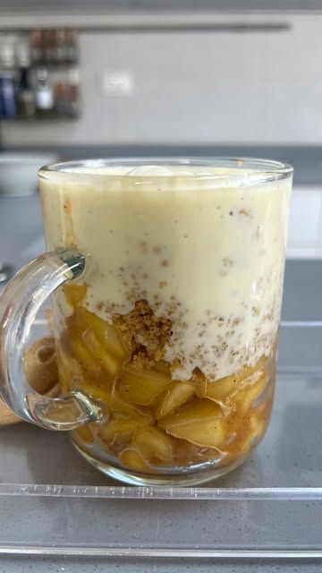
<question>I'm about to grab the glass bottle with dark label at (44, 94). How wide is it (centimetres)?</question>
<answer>6 cm.</answer>
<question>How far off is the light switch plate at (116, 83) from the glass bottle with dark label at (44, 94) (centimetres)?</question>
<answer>24 cm.</answer>
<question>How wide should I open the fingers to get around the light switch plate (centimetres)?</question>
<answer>12 cm.</answer>
